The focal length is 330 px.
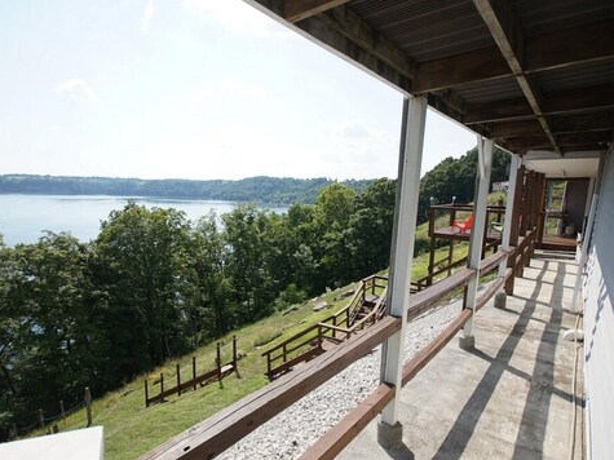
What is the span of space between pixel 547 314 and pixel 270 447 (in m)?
5.77

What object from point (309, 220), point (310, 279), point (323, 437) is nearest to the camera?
point (323, 437)

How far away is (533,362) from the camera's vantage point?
480 centimetres

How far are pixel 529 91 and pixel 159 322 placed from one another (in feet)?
85.2

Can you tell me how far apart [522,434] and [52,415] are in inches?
895

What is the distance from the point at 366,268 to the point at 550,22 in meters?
35.3

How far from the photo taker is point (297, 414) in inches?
184

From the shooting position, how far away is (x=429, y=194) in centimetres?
4913

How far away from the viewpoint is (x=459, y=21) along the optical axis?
205 centimetres

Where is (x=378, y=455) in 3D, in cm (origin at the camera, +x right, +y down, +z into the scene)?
(68, 215, 318)

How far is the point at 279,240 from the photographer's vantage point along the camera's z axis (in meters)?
35.5

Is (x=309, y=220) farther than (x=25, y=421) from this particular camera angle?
Yes

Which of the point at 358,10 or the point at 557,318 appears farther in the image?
the point at 557,318

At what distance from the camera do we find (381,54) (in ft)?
7.42

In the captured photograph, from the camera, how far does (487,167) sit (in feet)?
15.5

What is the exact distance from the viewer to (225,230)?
32.4 metres

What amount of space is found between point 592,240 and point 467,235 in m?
3.34

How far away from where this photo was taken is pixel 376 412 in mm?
2848

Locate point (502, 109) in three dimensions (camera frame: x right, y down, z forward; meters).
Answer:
(2.14, -1.32, 3.67)

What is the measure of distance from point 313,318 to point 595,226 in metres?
13.7

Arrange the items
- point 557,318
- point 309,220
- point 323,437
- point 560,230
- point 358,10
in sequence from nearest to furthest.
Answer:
1. point 358,10
2. point 323,437
3. point 557,318
4. point 560,230
5. point 309,220

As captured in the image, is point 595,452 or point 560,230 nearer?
point 595,452

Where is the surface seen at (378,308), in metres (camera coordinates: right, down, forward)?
(1.88, 2.08, 8.85)
